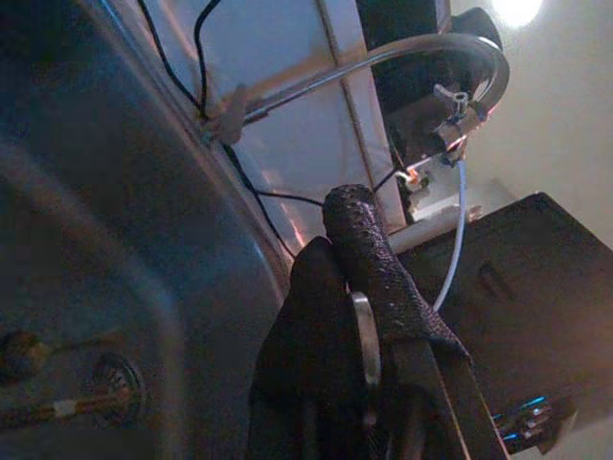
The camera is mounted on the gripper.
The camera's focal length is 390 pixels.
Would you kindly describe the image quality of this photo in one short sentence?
The photo is rather dim, grainy and a little soft.
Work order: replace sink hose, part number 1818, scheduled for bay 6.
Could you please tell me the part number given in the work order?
The part number is 1818.
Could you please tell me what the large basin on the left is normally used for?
Washing dishes or hands
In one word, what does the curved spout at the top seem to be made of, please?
Metal
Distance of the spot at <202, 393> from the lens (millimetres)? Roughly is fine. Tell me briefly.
Depth: 495 mm.
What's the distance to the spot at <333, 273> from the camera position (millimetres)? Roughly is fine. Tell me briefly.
The spot at <333, 273> sits about 75 mm away.
